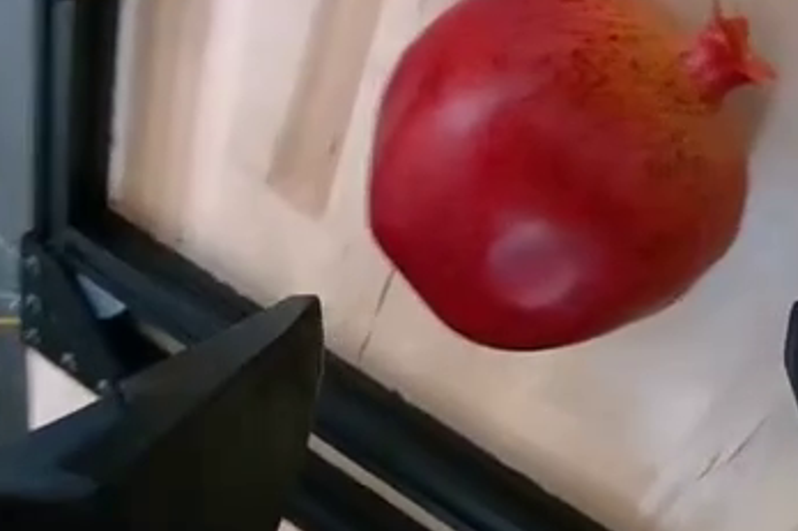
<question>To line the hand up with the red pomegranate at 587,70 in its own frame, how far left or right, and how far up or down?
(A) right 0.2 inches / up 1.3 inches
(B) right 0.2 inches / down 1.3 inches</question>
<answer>(A)</answer>
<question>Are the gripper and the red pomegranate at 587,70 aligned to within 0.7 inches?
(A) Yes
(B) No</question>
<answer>(B)</answer>
